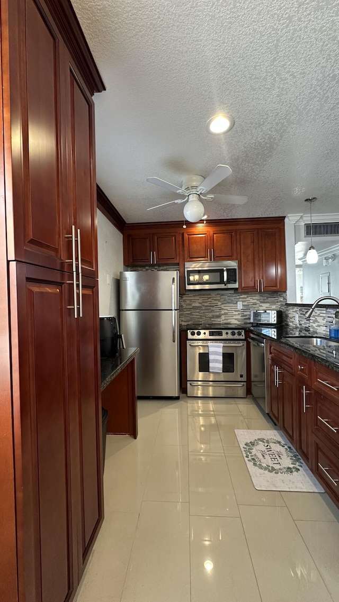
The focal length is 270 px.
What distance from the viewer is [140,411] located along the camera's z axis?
3.11m

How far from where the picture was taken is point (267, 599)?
1102 millimetres

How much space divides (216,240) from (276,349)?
1.83m

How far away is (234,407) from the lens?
10.5 ft

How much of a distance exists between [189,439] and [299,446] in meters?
0.89

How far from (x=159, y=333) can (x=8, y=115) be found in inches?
113

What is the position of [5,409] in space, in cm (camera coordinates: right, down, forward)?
(-42, 28, 69)

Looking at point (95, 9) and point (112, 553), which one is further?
point (112, 553)

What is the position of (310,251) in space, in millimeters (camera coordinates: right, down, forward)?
(1710, -602, 3299)

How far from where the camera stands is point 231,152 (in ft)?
6.76

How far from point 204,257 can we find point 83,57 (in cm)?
280

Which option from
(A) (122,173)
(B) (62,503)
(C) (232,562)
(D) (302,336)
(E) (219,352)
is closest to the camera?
(B) (62,503)

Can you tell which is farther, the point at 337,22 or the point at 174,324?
the point at 174,324

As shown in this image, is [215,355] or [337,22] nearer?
[337,22]

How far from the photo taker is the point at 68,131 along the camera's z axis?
40.9 inches

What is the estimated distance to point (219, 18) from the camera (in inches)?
41.4

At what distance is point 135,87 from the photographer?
1.41m

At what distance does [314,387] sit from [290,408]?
0.53 metres

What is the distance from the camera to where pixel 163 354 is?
3395mm

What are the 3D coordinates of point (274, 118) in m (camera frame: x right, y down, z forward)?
(0.64, -1.12, 1.66)

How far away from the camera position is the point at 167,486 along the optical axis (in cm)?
180

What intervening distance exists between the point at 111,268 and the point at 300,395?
92.9 inches

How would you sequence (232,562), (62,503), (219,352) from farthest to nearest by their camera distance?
(219,352) → (232,562) → (62,503)
